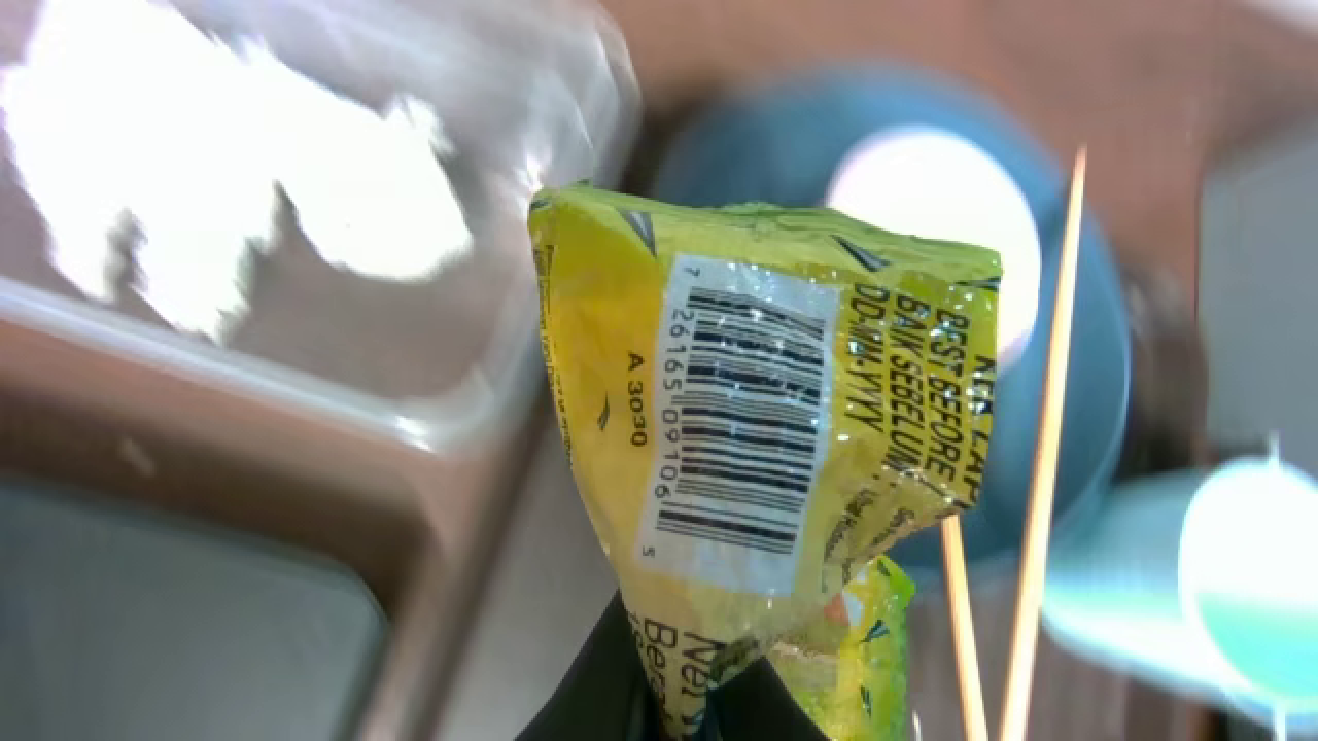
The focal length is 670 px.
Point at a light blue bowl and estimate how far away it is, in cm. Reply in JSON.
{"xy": [762, 151], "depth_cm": 27.7}
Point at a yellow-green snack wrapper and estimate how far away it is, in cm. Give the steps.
Position in the image: (767, 332)
Endpoints: (571, 458), (981, 475)
Size in the image = sqrt((981 - 571)^2 + (475 - 458)^2) = 410 px
Real size: about 4.5 cm
Distance = focal length * real size / size in the image = 670 * 4.5 / 410 = 7.4 cm
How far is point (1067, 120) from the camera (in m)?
0.363
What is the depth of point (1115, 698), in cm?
28.7
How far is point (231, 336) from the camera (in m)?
0.244
